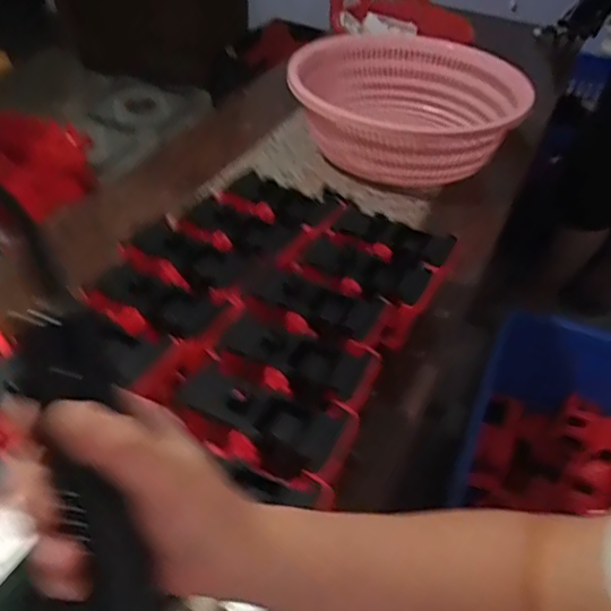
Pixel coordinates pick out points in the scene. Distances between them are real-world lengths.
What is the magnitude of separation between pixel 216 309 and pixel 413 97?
0.682 m

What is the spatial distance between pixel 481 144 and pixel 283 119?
33.7 centimetres

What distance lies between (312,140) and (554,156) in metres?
0.804

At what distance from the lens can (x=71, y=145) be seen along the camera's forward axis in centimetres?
208.6

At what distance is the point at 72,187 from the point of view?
1999mm

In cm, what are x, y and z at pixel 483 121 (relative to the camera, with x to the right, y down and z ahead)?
(32.1, -33.2, 113.9)

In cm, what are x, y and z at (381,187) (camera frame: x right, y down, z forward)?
(12.3, -19.0, 101.3)

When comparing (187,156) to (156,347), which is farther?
(187,156)

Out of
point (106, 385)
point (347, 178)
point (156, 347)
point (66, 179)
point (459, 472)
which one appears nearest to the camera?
point (106, 385)

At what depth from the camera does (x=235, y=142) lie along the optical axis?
1142 millimetres

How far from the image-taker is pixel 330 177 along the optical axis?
103.5cm

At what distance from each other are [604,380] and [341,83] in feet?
2.479

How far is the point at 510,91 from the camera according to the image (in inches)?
40.31

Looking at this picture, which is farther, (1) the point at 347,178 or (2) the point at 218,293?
(1) the point at 347,178

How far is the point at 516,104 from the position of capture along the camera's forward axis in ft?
3.388

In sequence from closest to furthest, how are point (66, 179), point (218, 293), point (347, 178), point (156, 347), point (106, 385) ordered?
point (106, 385)
point (156, 347)
point (218, 293)
point (347, 178)
point (66, 179)

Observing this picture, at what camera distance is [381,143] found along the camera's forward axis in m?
0.933

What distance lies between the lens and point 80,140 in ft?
7.240

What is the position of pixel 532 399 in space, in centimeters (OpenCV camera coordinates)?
(47.0, 19.6, 130.8)

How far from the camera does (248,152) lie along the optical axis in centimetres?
112.7

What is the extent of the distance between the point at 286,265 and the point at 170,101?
225.1 centimetres

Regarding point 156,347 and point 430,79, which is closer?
point 156,347

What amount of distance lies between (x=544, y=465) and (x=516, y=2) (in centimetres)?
154.0
